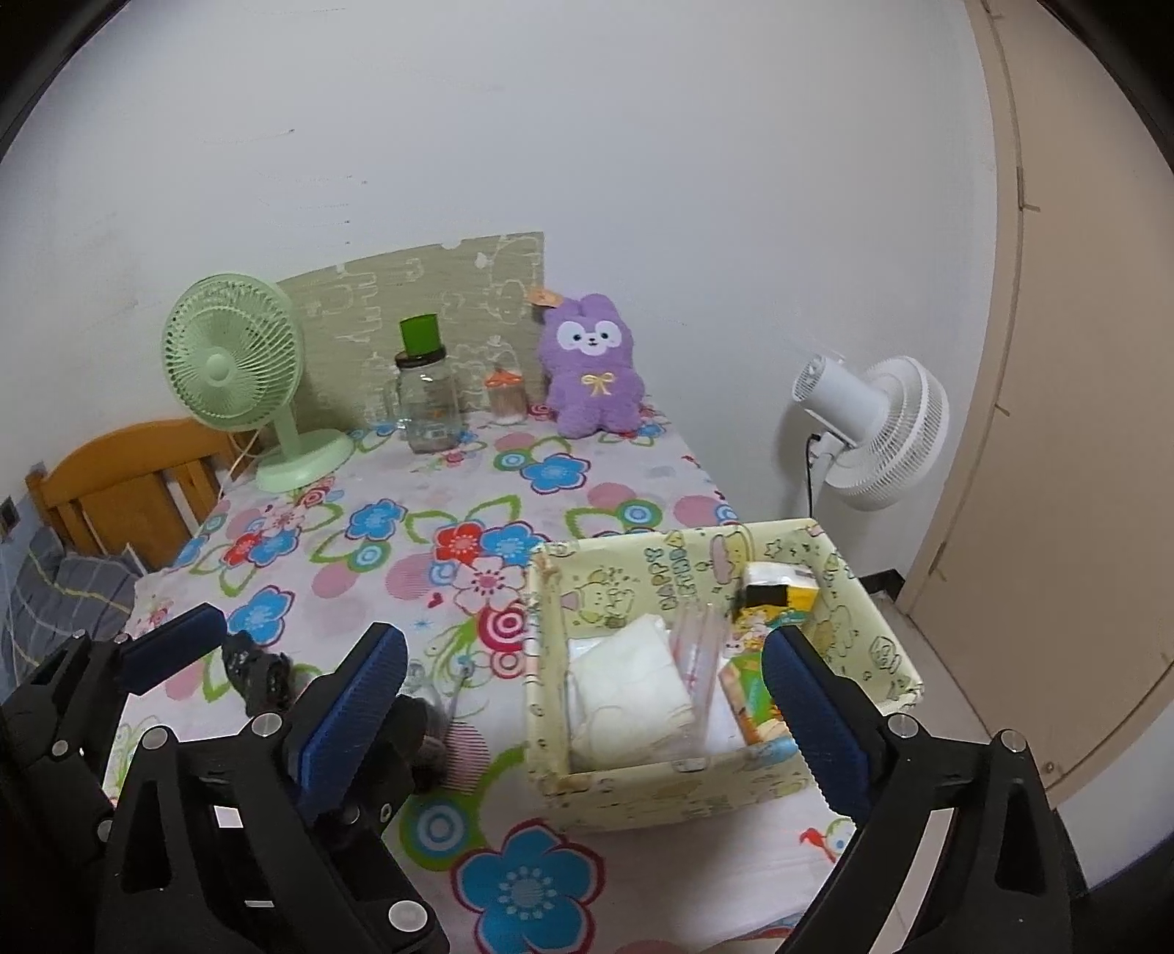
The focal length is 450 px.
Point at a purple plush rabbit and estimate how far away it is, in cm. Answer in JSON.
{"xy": [593, 368], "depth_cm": 59.8}
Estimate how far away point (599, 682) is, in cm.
25.5
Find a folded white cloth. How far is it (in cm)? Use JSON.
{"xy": [632, 690], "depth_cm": 23.6}
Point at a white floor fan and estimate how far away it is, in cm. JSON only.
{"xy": [874, 434], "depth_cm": 62.9}
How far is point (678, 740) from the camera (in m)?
0.23
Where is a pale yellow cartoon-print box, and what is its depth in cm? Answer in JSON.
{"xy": [646, 789], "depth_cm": 15.5}
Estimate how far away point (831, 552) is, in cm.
25.8
